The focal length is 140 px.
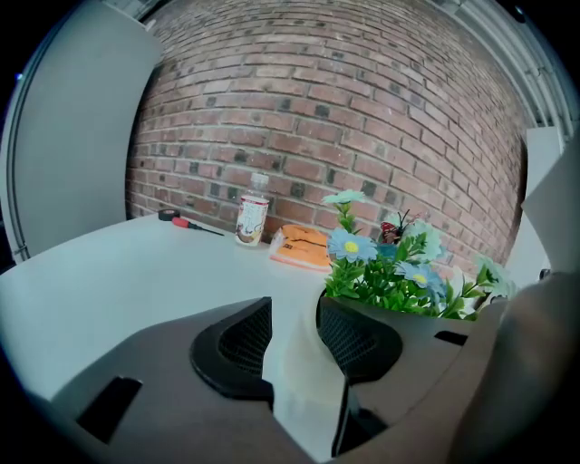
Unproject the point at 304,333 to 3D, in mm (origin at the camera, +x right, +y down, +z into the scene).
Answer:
(16, 136, 159)

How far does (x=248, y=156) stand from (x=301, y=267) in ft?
1.099

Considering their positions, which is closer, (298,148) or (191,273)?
(191,273)

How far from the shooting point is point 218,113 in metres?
0.315

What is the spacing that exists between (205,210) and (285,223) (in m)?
0.274

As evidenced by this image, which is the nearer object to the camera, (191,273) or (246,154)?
(191,273)

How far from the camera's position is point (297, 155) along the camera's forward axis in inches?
13.39

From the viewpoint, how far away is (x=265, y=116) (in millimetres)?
313

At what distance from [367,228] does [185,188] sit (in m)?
0.613

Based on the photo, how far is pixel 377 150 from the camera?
311mm

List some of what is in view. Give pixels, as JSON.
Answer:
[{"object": "flowers", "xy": [391, 273]}]

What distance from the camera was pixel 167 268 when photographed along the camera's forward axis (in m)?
0.182

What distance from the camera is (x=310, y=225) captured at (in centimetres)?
39.2

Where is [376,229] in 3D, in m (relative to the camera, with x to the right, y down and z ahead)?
(0.250, -0.006, 0.375)

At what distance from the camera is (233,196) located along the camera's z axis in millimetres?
389

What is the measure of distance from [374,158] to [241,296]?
0.447m

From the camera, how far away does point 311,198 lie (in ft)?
1.216

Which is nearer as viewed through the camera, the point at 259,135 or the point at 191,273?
the point at 191,273
